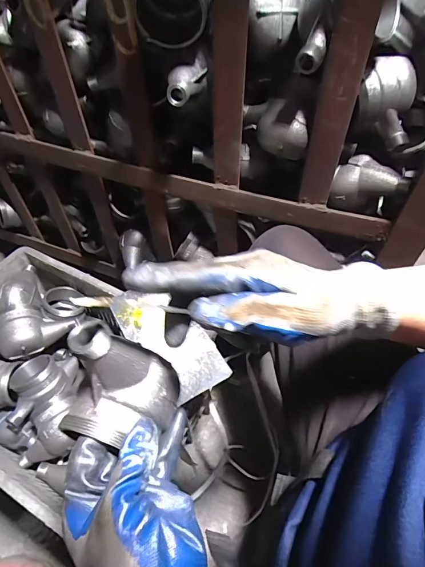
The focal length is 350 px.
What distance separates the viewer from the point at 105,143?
1.966 feet

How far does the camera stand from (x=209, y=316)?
0.22 m

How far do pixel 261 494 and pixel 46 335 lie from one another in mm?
507

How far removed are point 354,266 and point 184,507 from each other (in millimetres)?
222

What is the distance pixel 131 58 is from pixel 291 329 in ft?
1.36

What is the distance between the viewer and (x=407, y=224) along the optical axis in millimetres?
469

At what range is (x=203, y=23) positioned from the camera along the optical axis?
38.1 centimetres

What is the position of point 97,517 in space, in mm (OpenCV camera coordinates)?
(-67, 136, 206)

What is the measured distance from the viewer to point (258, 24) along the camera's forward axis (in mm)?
381

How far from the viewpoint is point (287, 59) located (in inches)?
16.34

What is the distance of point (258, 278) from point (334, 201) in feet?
1.03

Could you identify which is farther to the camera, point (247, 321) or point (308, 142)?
point (308, 142)

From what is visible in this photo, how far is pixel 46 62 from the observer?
500 mm

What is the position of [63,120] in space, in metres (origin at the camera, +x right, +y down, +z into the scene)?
(-0.242, -0.263, 0.572)

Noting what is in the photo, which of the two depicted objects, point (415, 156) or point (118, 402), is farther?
point (415, 156)

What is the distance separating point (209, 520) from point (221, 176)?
24.17 inches

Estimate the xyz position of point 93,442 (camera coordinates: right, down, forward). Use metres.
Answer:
(-0.084, 0.113, 0.250)

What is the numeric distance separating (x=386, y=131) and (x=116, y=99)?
373mm

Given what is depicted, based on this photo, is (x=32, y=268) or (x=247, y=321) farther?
(x=32, y=268)

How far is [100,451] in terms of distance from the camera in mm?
252

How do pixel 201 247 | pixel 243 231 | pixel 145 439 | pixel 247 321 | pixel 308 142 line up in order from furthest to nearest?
pixel 201 247 > pixel 243 231 > pixel 308 142 > pixel 145 439 > pixel 247 321

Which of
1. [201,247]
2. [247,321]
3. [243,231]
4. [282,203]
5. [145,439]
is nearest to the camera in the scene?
[247,321]

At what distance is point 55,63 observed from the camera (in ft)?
1.62
